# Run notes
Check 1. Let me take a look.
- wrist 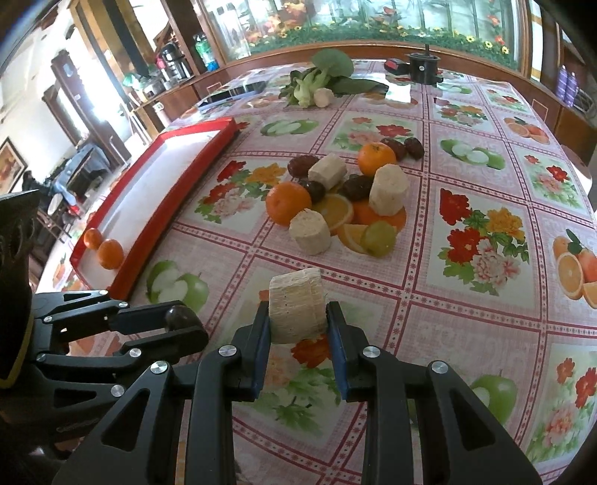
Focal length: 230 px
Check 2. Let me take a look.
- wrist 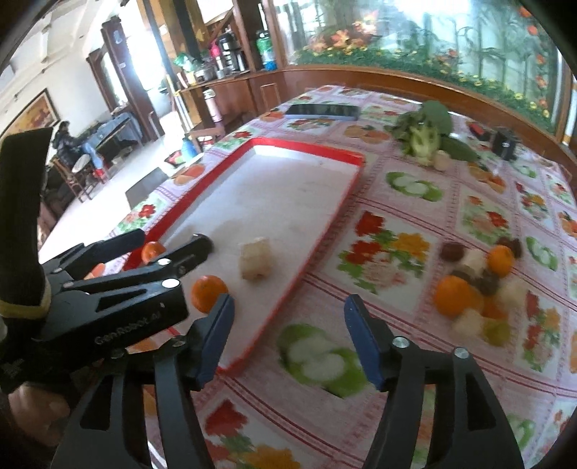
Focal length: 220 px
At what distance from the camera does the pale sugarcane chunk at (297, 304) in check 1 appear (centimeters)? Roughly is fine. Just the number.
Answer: 10
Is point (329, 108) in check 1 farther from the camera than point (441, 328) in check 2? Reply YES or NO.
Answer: YES
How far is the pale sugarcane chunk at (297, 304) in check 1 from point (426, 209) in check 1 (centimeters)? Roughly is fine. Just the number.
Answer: 14
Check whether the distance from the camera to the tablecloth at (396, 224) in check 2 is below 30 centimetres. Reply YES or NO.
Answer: YES
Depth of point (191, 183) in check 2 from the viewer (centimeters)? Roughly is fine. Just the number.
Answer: 34
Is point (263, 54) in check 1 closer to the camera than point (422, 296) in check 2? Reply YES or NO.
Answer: NO
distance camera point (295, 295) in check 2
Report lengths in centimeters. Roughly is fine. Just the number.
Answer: 20
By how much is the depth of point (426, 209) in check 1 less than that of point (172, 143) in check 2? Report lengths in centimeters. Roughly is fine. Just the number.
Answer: 240
